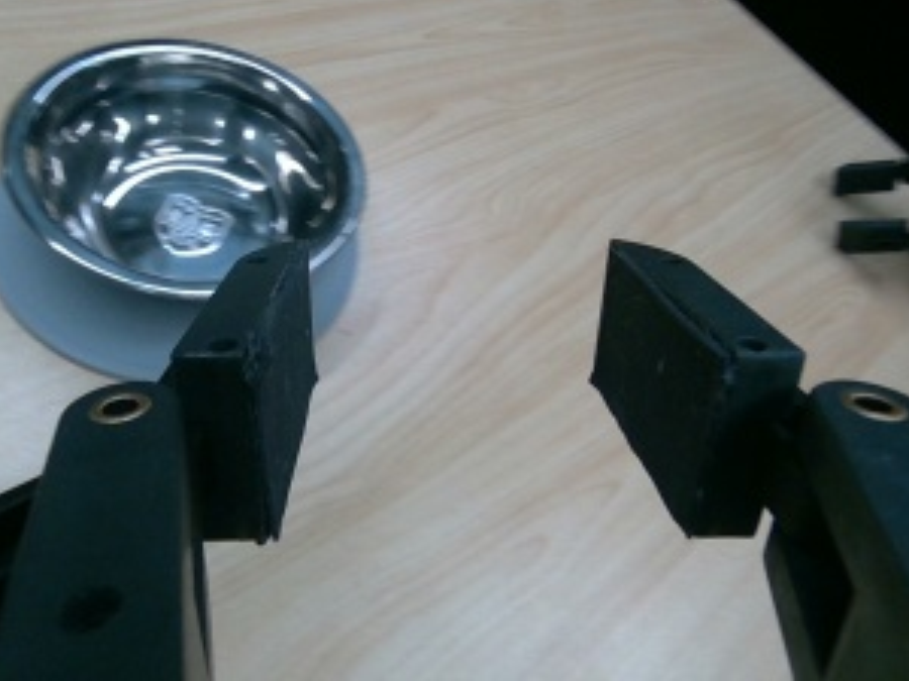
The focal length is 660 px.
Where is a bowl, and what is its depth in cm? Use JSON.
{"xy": [183, 161], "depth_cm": 31.0}
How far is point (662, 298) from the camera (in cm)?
9.2
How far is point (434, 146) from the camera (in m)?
0.386
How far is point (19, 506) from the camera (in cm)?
7.1
